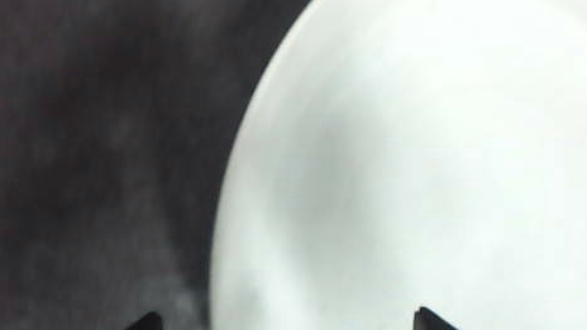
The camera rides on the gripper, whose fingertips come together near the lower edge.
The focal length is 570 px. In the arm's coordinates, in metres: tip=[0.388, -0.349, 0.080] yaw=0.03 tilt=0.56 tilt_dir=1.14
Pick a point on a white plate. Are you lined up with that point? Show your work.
White plate: pixel (459, 147)
Where the gripper would land: (262, 316)
Gap right in the image ≈ 0.069 m
Gap up in the image ≈ 0.051 m
Image right, in the arm's axes = (cos(yaw), sin(yaw)) = (cos(0.03), sin(0.03)) = (1.000, 0.030)
Image up, in the arm's axes = (-sin(yaw), cos(yaw)) = (-0.030, 1.000)
Move = gap right × image right + gap up × image up = 0.069 × (1.000, 0.030) + 0.051 × (-0.030, 1.000) = (0.067, 0.053) m
Target = tip + move = (0.388, -0.349) + (0.067, 0.053) = (0.455, -0.296) m
Distance to move = √(0.067² + 0.053²) = 0.085 m
Lined up (within 0.02 m)? 0.085 ≥ 0.02, so no
